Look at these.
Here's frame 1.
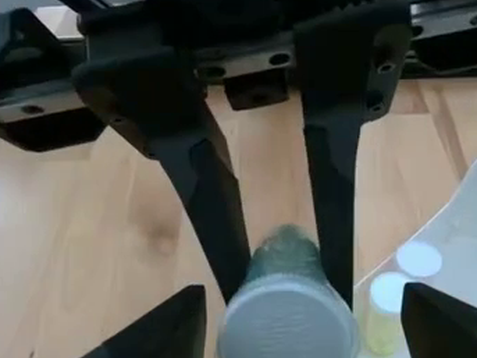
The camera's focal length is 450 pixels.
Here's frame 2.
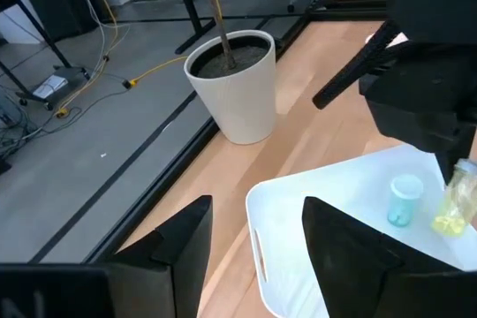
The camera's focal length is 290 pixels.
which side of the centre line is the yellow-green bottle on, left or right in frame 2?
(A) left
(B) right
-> (B)
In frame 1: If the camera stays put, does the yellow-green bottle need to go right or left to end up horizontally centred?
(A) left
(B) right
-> (A)
